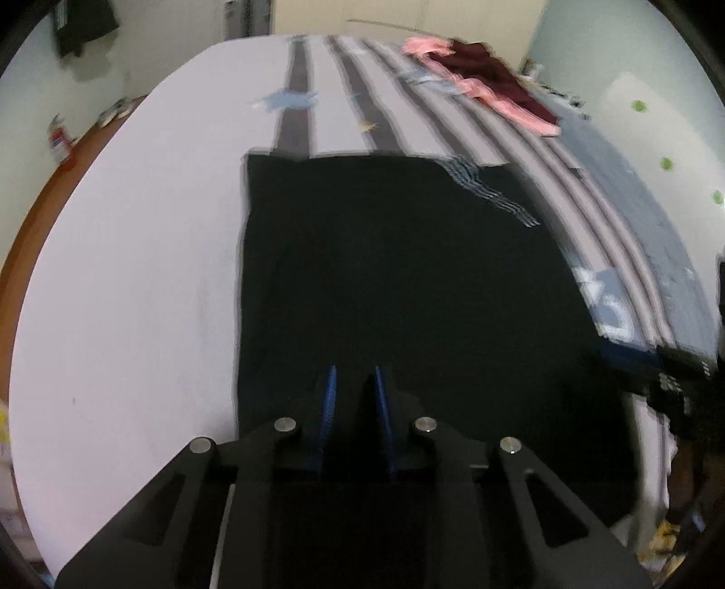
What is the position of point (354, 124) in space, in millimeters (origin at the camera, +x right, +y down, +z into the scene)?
(-2, -183, 257)

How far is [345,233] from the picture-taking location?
0.167m

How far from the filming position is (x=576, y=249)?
22.8cm

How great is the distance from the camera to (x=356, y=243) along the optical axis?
6.47 inches

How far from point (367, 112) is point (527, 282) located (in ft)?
0.837

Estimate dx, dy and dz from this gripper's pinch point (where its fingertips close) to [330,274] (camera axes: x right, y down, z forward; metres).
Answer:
(-0.014, -0.047, 0.021)

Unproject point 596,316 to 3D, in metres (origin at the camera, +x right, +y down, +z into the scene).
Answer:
(0.218, 0.018, 0.183)

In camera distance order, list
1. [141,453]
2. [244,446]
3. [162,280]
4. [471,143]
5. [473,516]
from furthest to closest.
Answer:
[471,143] → [162,280] → [141,453] → [244,446] → [473,516]

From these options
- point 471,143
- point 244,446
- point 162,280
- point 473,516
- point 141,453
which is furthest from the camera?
point 471,143

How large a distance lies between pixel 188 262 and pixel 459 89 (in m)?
0.570

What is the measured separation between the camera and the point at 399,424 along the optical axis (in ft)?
0.258

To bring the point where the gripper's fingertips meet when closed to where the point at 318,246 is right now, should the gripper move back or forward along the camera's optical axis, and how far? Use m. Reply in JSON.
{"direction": "forward", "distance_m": 0.030}

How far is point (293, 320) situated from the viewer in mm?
142

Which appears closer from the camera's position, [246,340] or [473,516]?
[473,516]

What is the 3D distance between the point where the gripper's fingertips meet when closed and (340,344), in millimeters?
14

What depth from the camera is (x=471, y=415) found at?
0.127 meters

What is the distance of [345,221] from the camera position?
0.566ft

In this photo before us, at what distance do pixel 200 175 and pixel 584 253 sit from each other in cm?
38.6

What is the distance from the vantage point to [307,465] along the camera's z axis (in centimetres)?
5.9

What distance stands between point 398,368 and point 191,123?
1.054 ft

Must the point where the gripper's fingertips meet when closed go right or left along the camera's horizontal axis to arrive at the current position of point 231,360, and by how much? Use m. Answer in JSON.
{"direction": "left", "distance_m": 0.065}

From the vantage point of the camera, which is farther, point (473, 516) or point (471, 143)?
point (471, 143)

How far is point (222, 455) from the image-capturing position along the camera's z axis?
0.062 metres

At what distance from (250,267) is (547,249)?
23.7cm

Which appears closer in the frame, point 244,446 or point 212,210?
point 244,446

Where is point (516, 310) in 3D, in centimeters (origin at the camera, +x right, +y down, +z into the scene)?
(10.4, 0.9, 16.0)
